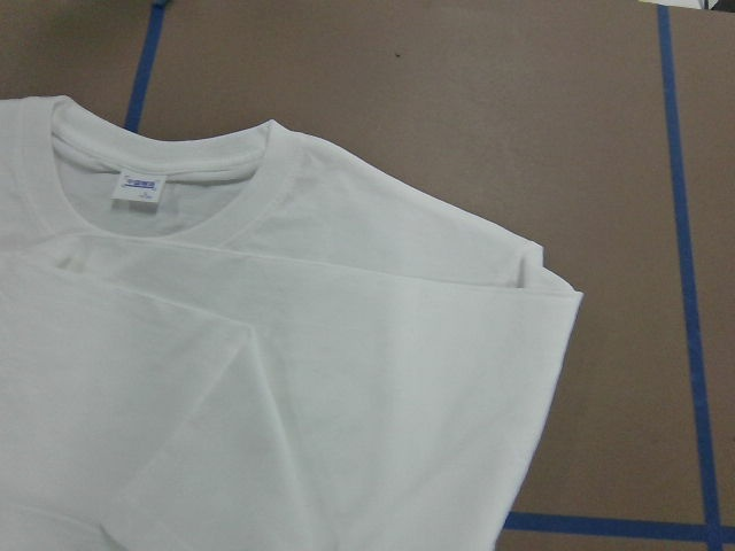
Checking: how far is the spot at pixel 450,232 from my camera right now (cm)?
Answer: About 36.7 cm
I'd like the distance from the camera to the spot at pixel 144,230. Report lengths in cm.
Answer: About 35.5 cm
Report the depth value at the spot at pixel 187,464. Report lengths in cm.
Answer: About 31.0 cm
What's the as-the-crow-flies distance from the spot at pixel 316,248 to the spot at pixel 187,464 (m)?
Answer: About 0.154 m
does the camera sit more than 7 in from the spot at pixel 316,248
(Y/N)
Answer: Y
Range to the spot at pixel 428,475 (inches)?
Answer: About 12.5 in
